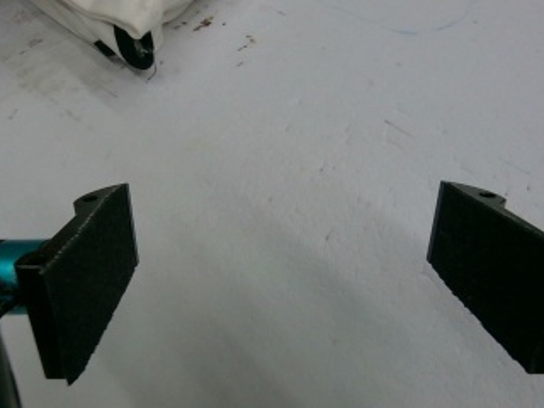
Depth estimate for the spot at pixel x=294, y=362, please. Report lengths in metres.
0.129 m
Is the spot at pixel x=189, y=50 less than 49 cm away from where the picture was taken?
yes
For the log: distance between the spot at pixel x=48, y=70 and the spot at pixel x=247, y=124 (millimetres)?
123 mm
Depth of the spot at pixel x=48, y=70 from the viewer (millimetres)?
202 mm
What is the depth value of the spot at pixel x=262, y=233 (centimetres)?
15.4 cm
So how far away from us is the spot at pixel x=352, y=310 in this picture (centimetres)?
13.9 cm
